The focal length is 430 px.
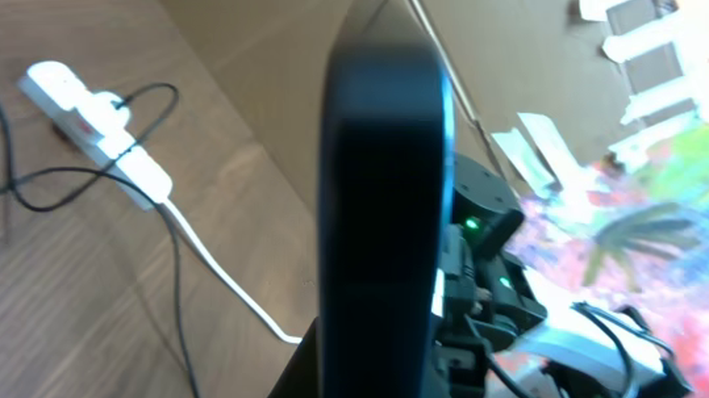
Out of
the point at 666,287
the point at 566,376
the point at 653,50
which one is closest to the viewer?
the point at 566,376

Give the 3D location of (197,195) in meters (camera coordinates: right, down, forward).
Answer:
(-0.247, -0.007, 0.670)

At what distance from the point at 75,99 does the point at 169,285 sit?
9.88 inches

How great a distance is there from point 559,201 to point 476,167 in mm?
819

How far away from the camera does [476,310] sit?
0.308m

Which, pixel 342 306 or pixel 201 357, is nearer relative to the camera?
pixel 342 306

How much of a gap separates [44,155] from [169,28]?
47.1cm

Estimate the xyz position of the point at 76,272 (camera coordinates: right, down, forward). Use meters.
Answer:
(-0.283, 0.075, 0.431)

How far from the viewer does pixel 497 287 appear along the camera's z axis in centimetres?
32.1

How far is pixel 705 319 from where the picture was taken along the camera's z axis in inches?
45.33

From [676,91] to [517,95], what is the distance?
1.071 feet

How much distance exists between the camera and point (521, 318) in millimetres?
326

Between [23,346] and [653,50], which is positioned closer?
[23,346]

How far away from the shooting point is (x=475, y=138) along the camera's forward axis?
94.4cm

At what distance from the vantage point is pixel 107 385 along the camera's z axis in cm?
40.8

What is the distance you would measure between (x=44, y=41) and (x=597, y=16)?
0.929 meters

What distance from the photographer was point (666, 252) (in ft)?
3.519

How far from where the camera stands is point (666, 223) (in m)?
1.036

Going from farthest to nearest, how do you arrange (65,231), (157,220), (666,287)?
1. (666,287)
2. (157,220)
3. (65,231)

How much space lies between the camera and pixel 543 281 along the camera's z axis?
1.248 ft

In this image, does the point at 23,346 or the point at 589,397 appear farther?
the point at 589,397

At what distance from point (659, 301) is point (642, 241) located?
0.207 meters

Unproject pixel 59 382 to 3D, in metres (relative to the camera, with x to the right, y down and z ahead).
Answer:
(-0.258, 0.161, 0.371)
